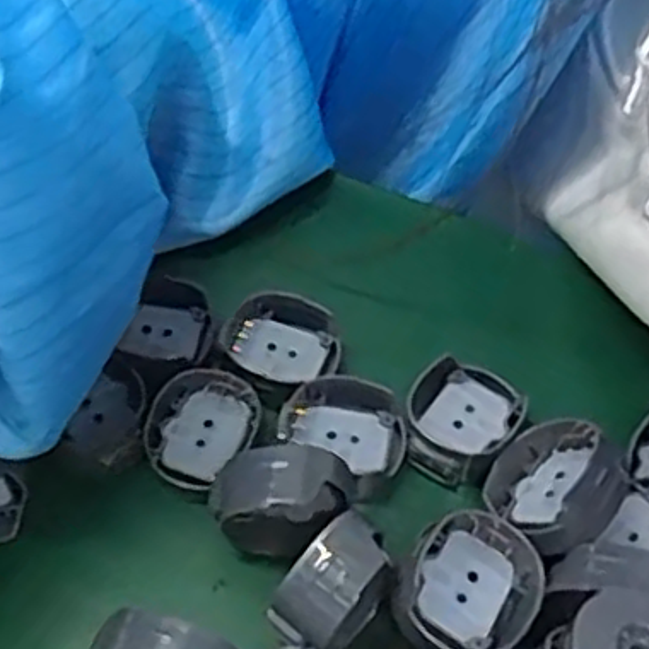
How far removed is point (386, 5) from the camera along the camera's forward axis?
10.83 inches

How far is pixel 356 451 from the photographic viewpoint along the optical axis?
22.8cm

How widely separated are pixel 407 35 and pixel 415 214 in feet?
0.158

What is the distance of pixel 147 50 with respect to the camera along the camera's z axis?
22.8cm

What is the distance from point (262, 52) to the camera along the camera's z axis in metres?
0.264

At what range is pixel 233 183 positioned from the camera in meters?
0.268

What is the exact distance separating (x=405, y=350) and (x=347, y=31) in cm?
9.7

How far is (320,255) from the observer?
26.7 cm

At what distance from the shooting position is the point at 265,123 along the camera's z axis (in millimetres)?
267

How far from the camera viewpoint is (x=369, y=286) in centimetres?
26.4

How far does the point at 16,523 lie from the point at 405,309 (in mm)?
109

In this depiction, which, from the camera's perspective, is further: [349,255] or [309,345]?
[349,255]

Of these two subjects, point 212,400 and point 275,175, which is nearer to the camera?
point 212,400

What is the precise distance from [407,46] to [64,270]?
0.463ft

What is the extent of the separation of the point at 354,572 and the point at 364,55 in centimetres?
15.9

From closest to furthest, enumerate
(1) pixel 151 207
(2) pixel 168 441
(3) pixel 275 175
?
(1) pixel 151 207
(2) pixel 168 441
(3) pixel 275 175

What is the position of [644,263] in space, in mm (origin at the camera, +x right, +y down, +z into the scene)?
(72, -13, 234)

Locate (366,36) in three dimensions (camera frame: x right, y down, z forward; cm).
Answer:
(1.1, -8.0, 28.6)

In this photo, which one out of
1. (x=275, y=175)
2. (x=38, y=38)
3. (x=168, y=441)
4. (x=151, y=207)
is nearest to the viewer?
(x=38, y=38)

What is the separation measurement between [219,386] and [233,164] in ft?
0.219

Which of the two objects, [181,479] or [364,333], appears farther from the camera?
[364,333]

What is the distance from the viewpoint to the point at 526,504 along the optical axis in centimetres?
21.7

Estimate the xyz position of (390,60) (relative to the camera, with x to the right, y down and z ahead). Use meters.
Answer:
(0.018, -0.074, 0.289)
